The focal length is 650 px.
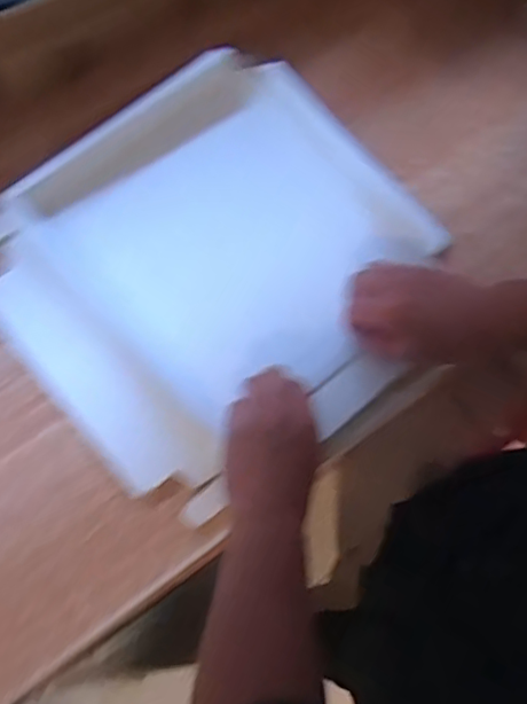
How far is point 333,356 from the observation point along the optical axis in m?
0.577

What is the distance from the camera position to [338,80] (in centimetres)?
64.3

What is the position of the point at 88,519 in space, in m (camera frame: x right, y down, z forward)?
(-0.145, 0.140, 0.543)

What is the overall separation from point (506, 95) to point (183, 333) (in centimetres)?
40.7

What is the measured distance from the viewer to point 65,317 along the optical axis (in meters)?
0.545

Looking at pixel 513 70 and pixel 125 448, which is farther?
pixel 513 70

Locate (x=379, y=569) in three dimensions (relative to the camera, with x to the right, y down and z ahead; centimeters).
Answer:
(9.2, 17.2, 50.7)

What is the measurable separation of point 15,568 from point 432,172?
1.702 feet

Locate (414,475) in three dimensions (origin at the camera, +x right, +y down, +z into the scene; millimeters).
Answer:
(319, 261, 1355)

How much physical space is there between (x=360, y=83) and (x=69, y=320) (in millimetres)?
369

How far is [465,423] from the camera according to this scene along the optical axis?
1.365 metres

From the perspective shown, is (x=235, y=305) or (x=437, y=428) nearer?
(x=235, y=305)

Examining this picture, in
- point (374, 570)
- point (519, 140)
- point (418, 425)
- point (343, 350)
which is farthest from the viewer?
point (418, 425)

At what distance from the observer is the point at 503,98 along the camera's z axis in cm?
65.0

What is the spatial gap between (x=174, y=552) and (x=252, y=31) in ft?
1.660

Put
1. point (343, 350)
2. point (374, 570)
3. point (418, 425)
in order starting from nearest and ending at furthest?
point (374, 570) → point (343, 350) → point (418, 425)

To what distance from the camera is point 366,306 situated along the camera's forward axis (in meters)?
0.534

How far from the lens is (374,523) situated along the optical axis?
1308mm

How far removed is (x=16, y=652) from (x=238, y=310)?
1.088 ft

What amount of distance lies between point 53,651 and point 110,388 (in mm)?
212

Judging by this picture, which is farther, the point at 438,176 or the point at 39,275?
the point at 438,176

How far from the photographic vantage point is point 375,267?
1.733ft

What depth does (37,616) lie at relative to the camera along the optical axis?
0.525 m
